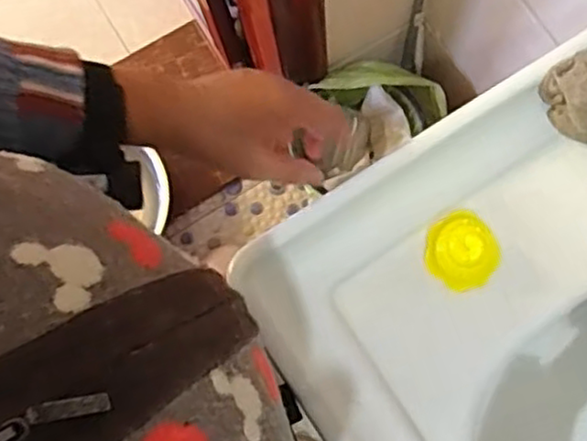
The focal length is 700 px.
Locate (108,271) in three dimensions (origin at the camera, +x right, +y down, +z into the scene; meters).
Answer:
(-0.064, 0.018, 0.252)

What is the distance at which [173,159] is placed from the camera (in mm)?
1366

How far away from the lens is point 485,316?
0.593 meters

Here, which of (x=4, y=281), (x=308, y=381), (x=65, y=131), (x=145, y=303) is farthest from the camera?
(x=308, y=381)

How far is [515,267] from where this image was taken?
59.8cm

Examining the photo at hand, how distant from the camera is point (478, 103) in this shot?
0.579 metres

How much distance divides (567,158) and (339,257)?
0.220 metres

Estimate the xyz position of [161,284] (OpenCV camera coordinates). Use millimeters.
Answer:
(-49, 24, 268)

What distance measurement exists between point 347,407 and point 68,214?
1.153 ft

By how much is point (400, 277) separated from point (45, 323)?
0.416m

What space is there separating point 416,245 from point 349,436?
6.54 inches

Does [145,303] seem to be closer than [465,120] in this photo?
Yes

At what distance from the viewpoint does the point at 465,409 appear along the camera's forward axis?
58.1 cm

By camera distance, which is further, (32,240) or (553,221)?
(553,221)

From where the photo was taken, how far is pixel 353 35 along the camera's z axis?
1140mm

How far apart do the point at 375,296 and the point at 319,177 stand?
0.126 meters

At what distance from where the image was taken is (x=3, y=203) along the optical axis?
9.74 inches

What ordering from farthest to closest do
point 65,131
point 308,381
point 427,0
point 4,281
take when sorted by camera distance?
1. point 427,0
2. point 308,381
3. point 65,131
4. point 4,281

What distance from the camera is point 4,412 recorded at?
0.623ft

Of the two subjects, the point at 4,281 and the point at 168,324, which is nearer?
the point at 4,281

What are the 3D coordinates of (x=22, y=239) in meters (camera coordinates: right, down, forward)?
(-0.088, 0.006, 0.237)

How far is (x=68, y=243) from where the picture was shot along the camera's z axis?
0.249m

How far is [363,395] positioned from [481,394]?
4.06 inches
